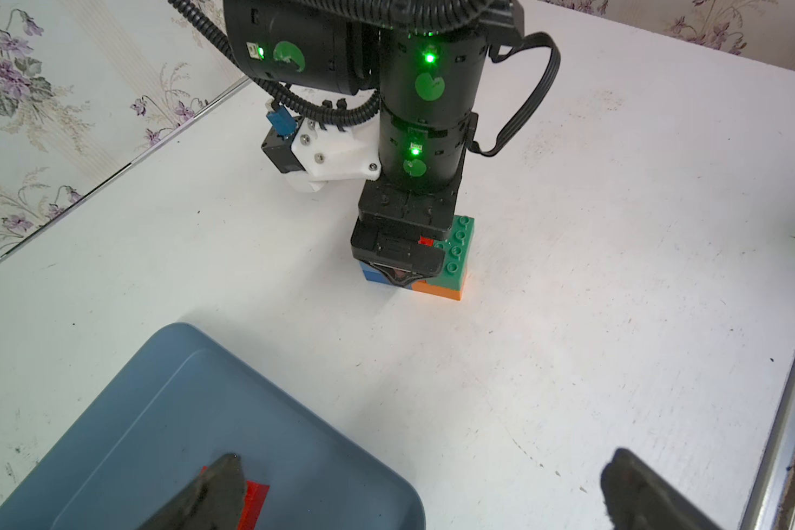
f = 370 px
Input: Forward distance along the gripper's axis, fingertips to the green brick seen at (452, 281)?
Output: roughly 8in
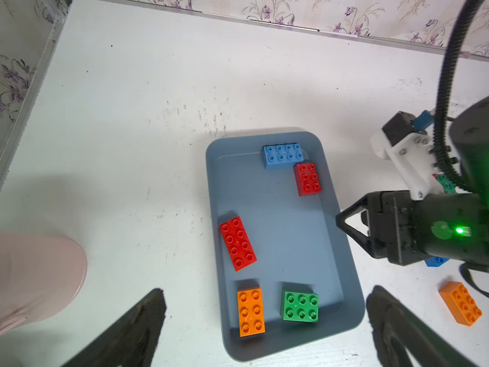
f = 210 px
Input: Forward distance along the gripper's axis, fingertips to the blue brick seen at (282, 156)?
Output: roughly 10in
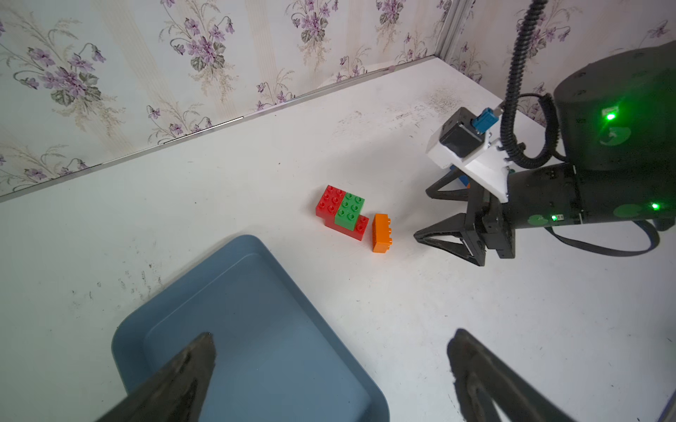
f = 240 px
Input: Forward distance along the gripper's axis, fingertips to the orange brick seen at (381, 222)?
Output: roughly 10in
